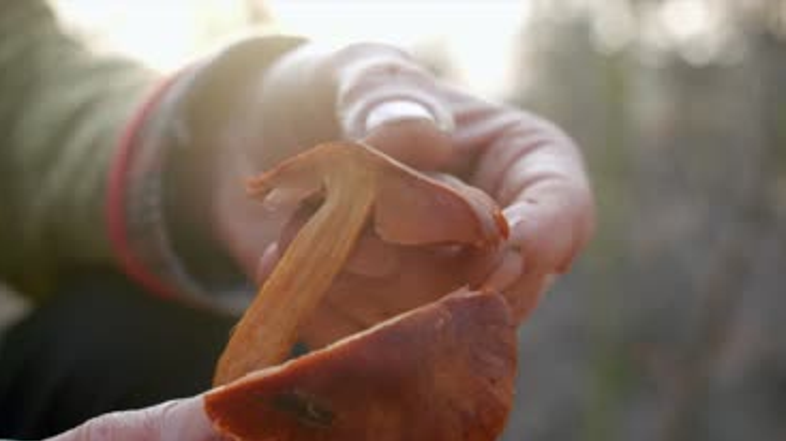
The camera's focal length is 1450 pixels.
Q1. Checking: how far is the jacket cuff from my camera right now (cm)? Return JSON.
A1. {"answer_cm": 46.1}

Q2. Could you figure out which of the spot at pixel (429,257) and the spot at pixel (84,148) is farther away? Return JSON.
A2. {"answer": "spot at pixel (84,148)"}

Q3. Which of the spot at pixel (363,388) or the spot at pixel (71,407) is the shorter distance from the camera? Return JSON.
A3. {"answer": "spot at pixel (363,388)"}

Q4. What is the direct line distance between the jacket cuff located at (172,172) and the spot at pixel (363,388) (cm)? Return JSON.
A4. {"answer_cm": 19.3}

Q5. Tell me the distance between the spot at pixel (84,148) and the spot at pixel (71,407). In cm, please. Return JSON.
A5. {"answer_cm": 9.3}

